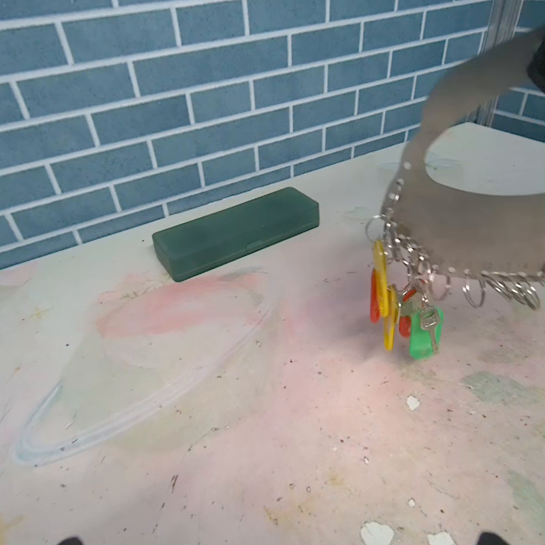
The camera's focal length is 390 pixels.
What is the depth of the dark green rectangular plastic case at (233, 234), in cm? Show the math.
True span ≈ 20.0 cm
Endpoints: (158, 260), (318, 205)
Span in the image = √((318 - 158)² + (260 - 205)²) = 169 px
Distance = focal length · true span / span in the image = 390 · 20.0 / 169 = 46.2 cm
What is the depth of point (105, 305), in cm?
40.5
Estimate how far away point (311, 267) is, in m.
0.429
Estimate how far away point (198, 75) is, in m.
0.500
